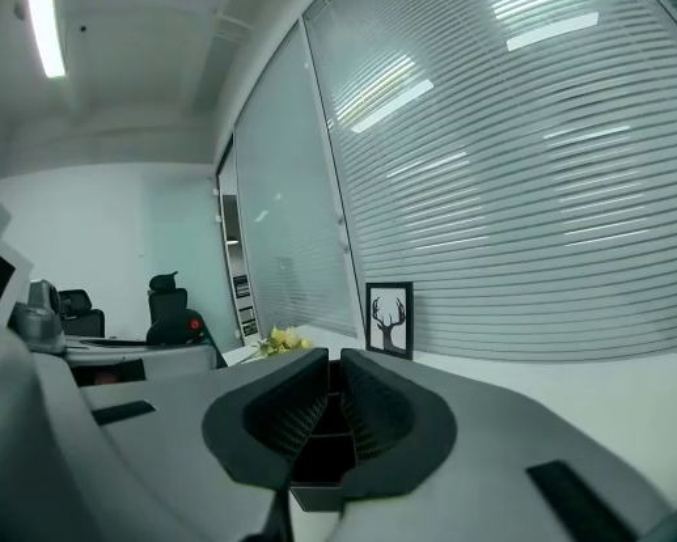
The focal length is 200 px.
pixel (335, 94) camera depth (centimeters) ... 58.3
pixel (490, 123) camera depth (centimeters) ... 31.2
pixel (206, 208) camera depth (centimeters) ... 211.2
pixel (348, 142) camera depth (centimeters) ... 60.0
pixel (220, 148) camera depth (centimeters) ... 177.0
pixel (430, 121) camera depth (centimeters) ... 40.5
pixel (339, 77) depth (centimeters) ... 54.9
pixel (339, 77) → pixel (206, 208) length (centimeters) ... 228.0
